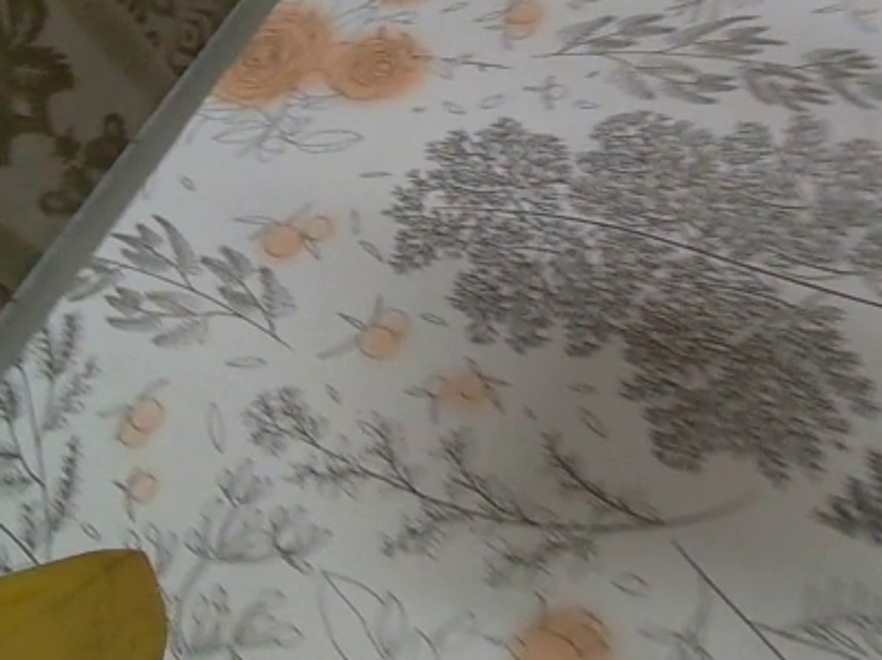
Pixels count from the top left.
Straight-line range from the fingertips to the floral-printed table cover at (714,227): 152 millimeters.
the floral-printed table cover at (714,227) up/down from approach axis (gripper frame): Down: 21 millimeters.
